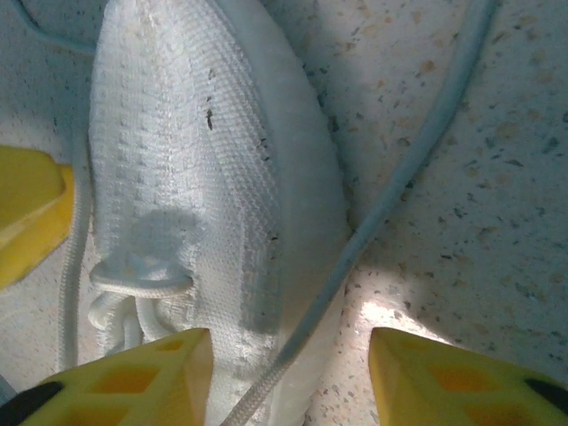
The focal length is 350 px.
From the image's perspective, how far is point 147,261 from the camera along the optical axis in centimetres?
10.7

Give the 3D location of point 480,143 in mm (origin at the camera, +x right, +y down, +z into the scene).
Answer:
(47, -18, 82)

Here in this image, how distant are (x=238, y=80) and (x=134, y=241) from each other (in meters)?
0.06

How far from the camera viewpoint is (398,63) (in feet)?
0.29

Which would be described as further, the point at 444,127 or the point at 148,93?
the point at 148,93

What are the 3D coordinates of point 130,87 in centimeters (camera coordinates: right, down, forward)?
(-4.8, -4.0, 10.8)

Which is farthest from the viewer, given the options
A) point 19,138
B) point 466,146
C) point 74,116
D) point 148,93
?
point 19,138

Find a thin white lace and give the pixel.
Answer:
(399,177)

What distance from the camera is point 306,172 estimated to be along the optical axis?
0.09 m

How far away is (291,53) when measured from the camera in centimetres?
9.3

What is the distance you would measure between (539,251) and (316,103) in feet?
0.21

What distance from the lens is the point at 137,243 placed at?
0.366ft

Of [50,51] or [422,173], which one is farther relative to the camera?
[50,51]

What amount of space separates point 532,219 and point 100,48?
0.427 feet

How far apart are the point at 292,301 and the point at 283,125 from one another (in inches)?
1.86

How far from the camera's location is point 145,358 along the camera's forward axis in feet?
0.24

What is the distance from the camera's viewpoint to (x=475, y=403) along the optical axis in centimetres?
5.8

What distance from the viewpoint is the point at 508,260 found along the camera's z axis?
8.4cm
